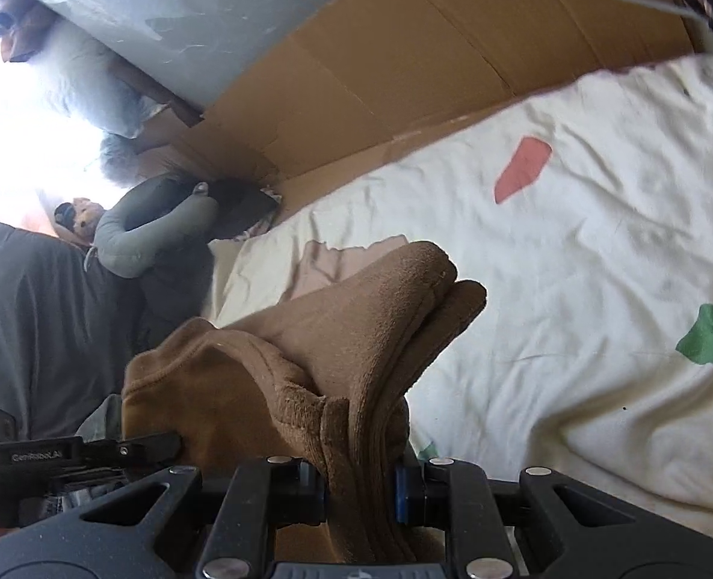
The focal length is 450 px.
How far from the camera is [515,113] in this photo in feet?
1.44

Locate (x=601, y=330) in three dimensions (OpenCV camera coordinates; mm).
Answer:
(161, 24, 263)

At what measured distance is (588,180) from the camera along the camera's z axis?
12.84 inches

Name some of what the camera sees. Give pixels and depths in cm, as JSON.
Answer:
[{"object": "dark pillow", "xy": [42, 324], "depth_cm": 77.2}]

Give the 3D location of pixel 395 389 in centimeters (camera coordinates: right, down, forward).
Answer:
(0.9, 2.4, 10.6)

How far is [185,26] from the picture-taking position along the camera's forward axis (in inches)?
23.89

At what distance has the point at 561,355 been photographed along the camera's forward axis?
0.28m

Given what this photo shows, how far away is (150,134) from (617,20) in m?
0.85

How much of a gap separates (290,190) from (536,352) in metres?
0.65

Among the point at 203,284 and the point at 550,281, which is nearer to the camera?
the point at 550,281

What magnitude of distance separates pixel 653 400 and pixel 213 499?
237mm

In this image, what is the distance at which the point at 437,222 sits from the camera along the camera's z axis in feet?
1.47

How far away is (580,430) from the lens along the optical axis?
0.24 meters

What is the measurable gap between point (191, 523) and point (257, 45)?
0.70m

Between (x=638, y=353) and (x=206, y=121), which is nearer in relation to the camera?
(x=638, y=353)

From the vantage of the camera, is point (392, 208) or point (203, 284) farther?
point (203, 284)

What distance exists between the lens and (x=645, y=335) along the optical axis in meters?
0.24

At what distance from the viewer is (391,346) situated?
0.11 metres
